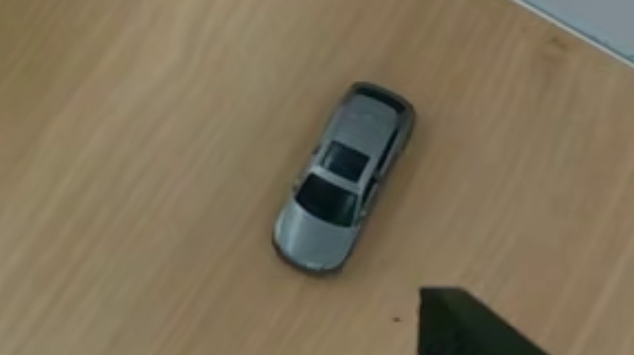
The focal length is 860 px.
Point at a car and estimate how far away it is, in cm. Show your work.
Pixel: (367, 133)
Endpoints: (297, 268), (387, 91)
Size in pixels = √((387 - 297)² + (268 - 91)²) = 199 px
Physical size ≈ 6.5 cm
Distance from the camera = focal length × physical size / size in pixels = 860 × 6.5 / 199 = 28.1 cm
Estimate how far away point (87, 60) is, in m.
0.319
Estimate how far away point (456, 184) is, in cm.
29.5
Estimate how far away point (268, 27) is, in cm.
31.8
